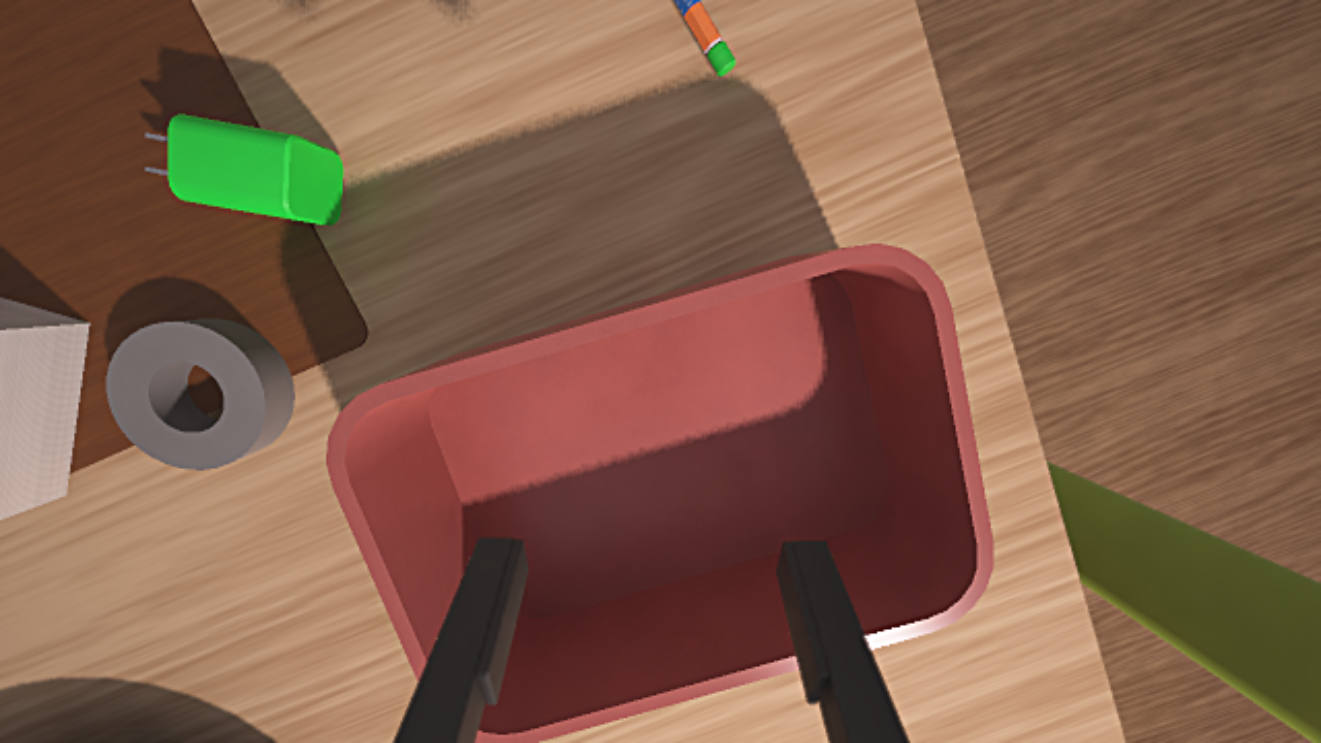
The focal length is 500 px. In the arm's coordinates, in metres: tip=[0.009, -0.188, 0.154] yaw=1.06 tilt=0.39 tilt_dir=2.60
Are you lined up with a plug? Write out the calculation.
Plug: pixel (252, 170)
Where the gripper would land: (646, 387)
Offset right in the picture ≈ -0.150 m
Offset up in the picture ≈ 0.089 m
Picture right, in the arm's axes = (cos(yaw), sin(yaw)) = (cos(1.06), sin(1.06)) = (0.489, 0.872)
Picture up, in the arm's axes = (-sin(yaw), cos(yaw)) = (-0.872, 0.489)
Move = offset right · picture right + offset up · picture up = -0.150 · (0.489, 0.872) + 0.089 · (-0.872, 0.489) = (-0.151, -0.087) m
New position = tip + move = (0.009, -0.188) + (-0.151, -0.087) = (-0.142, -0.275) m
Distance to move = √((-0.151)² + (-0.087)²) = 0.174 m
Lined up (within 0.02 m)? 0.174 ≥ 0.02, so no
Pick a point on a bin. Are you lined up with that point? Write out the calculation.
Bin: pixel (680, 481)
Where the gripper would land: (646, 387)
Offset right in the picture ≈ 0.018 m
Offset up in the picture ≈ -0.048 m
Picture right, in the arm's axes = (cos(yaw), sin(yaw)) = (cos(1.06), sin(1.06)) = (0.489, 0.872)
Picture up, in the arm's axes = (-sin(yaw), cos(yaw)) = (-0.872, 0.489)
Move = offset right · picture right + offset up · picture up = 0.018 · (0.489, 0.872) + (-0.048) · (-0.872, 0.489) = (0.051, -0.008) m
New position = tip + move = (0.009, -0.188) + (0.051, -0.008) = (0.060, -0.196) m
Distance to move = √(0.051² + (-0.008)²) = 0.052 m
Lined up (within 0.02 m)? 0.052 ≥ 0.02, so no
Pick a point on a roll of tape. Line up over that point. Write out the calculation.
Roll of tape: pixel (170, 407)
Where the gripper would land: (646, 387)
Offset right in the picture ≈ -0.217 m
Offset up in the picture ≈ -0.010 m
Picture right, in the arm's axes = (cos(yaw), sin(yaw)) = (cos(1.06), sin(1.06)) = (0.489, 0.872)
Picture up, in the arm's axes = (-sin(yaw), cos(yaw)) = (-0.872, 0.489)
Move = offset right · picture right + offset up · picture up = -0.217 · (0.489, 0.872) + (-0.010) · (-0.872, 0.489) = (-0.097, -0.194) m
New position = tip + move = (0.009, -0.188) + (-0.097, -0.194) = (-0.088, -0.382) m
Distance to move = √((-0.097)² + (-0.194)²) = 0.217 m
Already lined up (within 0.02 m)? 0.217 ≥ 0.02, so no
